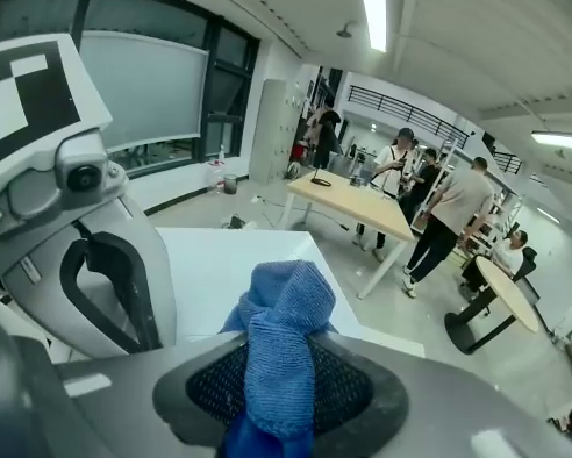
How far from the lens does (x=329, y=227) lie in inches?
94.33

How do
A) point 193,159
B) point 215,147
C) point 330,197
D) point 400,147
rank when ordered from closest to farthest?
point 330,197 → point 400,147 → point 193,159 → point 215,147

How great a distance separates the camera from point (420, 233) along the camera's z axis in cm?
298.2

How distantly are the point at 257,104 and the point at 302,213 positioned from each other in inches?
79.63

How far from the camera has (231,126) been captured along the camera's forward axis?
291.2cm

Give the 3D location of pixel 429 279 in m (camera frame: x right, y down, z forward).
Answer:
(2.046, 0.679, 1.986)

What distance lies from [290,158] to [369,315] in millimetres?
3547

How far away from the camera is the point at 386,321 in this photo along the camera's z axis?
4.395 ft

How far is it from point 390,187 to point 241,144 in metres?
2.598

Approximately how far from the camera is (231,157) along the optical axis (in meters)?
2.898

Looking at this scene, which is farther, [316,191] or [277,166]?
[277,166]

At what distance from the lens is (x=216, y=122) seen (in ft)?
8.051

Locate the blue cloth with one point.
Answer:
(279, 349)

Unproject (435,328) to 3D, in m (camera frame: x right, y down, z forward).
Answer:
(1.599, 1.021, 1.327)

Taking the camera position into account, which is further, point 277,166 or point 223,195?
point 277,166

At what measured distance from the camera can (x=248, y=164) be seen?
3.219 meters

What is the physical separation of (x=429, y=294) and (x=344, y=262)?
125.6 cm

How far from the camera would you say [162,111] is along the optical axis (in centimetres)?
165.4
